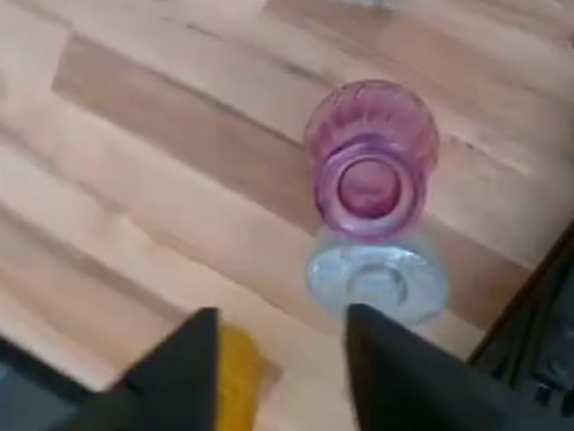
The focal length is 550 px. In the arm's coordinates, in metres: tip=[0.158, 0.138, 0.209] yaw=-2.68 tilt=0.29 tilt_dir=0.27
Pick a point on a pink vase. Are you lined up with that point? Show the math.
Pink vase: pixel (374, 148)
Spot straight below the gripper: (337, 203)
Error right in the image ~ 0.012 m
Error up in the image ~ 0.019 m
Image right, in the arm's axes = (cos(yaw), sin(yaw)) = (cos(-2.68), sin(-2.68)) = (-0.895, -0.445)
Image up, in the arm's axes = (-sin(yaw), cos(yaw)) = (0.445, -0.895)
Move = error right * image right + error up * image up = 0.012 * (-0.895, -0.445) + 0.019 * (0.445, -0.895) = (-0.002, -0.022) m
Target = tip + move = (0.158, 0.138) + (-0.002, -0.022) = (0.156, 0.116) m
Distance to move = sqrt((-0.002)**2 + (-0.022)**2) = 0.022 m
Lined up (within 0.02 m)? 0.022 >= 0.02, so no
